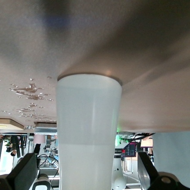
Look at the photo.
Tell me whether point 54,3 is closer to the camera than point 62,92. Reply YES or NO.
YES
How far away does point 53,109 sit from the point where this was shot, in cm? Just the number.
36.1
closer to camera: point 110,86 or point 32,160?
point 32,160
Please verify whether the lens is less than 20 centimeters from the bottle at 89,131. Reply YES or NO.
YES
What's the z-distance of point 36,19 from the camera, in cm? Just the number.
8.9
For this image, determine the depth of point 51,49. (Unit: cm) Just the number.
11.9
